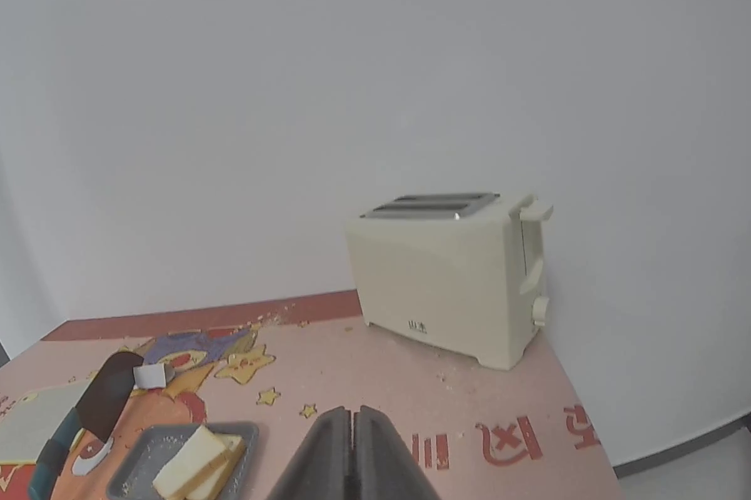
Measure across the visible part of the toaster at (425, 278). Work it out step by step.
True size ≈ 23.7 cm
Endpoints: (353, 275), (545, 283)
Size in pixels = √((545 − 353)² + (283 − 275)²) = 192 px
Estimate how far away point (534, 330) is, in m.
0.325
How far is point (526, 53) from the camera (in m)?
0.409
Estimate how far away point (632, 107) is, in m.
0.395
